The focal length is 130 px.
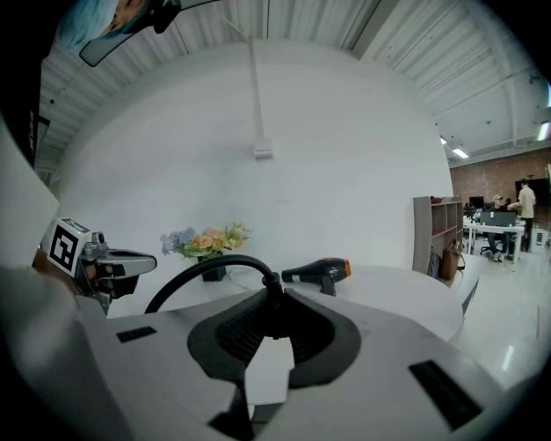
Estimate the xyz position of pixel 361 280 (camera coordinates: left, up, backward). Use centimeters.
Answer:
(-31.7, -22.0, -41.5)

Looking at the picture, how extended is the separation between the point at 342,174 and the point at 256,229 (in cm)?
54.7

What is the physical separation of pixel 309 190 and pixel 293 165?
15.3cm

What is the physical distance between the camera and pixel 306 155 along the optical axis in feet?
2.123

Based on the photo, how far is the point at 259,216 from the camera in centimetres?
63.8

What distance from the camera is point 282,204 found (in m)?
0.644

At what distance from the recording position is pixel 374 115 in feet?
2.230

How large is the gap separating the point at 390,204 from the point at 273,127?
85.2cm

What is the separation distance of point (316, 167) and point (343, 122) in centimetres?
38.3

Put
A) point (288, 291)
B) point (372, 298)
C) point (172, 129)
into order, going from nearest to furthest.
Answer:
point (288, 291), point (372, 298), point (172, 129)

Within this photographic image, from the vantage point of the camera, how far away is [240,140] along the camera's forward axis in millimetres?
620

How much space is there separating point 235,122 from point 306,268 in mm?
793

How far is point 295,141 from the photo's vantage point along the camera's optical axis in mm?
641

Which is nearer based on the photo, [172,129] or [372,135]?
[172,129]

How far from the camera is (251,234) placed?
63.7 centimetres

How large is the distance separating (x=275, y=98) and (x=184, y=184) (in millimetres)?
716

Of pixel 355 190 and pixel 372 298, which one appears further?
pixel 355 190

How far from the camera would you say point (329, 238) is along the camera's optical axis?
665 millimetres

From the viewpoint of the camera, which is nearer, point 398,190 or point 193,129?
point 193,129

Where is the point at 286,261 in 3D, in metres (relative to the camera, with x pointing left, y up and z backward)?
(-0.058, -0.209, -0.652)

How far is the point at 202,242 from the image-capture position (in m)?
0.387

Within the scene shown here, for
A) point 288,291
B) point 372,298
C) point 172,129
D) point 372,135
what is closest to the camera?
point 288,291

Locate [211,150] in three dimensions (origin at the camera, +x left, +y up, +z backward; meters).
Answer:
(0.336, 0.369, -0.610)
